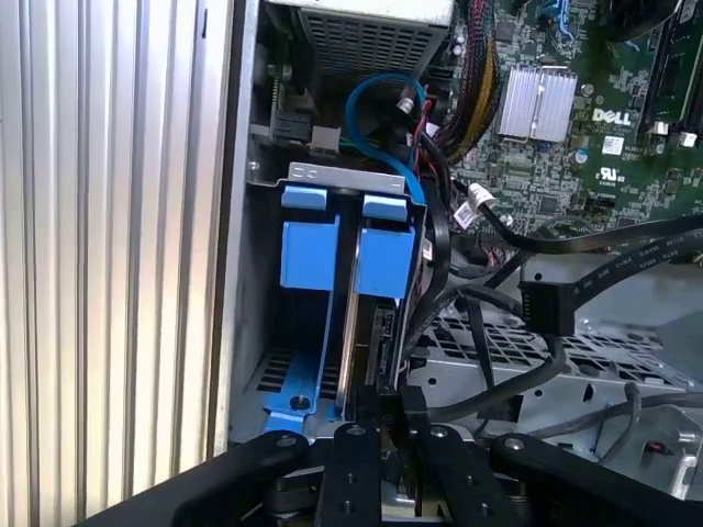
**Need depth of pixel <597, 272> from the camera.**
~13.4 centimeters

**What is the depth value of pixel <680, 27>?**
~26.4 centimeters

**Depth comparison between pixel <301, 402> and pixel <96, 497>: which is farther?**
Pixel <96, 497>

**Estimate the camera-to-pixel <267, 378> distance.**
~24.2 centimeters

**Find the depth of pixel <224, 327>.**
~16.1 centimeters

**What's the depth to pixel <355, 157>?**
~22.6 centimeters

